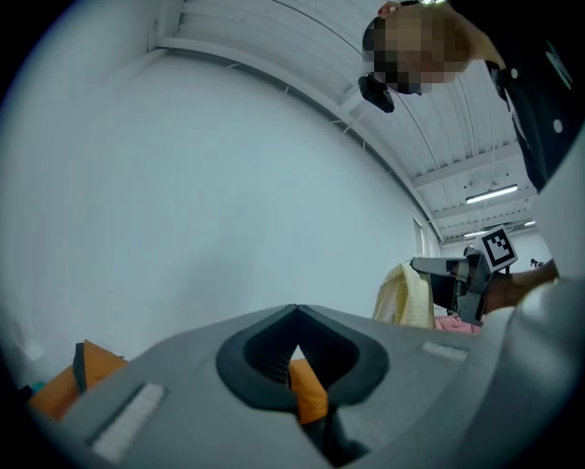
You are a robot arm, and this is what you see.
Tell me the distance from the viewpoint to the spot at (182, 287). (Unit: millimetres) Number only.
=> 451
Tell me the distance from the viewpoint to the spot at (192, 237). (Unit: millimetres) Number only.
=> 506
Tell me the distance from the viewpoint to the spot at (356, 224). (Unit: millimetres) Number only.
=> 1070
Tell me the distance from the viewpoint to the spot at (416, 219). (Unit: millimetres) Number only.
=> 2481
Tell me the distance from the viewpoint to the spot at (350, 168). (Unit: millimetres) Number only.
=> 1190
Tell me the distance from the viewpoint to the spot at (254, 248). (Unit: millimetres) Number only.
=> 633
